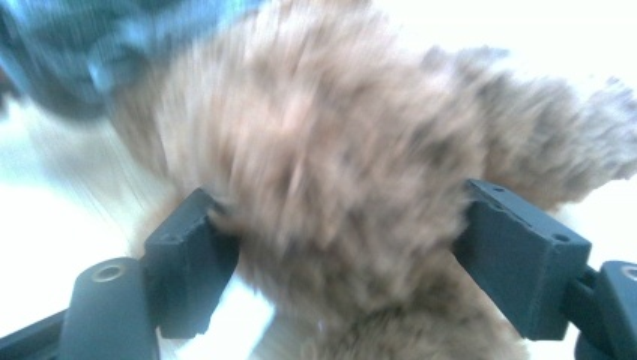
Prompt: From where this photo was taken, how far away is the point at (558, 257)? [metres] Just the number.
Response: 0.066

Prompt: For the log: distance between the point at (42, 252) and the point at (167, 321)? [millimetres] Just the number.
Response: 205

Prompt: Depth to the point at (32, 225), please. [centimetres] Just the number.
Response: 23.0

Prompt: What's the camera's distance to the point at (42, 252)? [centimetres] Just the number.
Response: 21.1

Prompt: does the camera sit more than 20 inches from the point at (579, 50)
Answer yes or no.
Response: No.

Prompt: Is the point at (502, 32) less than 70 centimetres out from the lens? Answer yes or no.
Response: Yes.

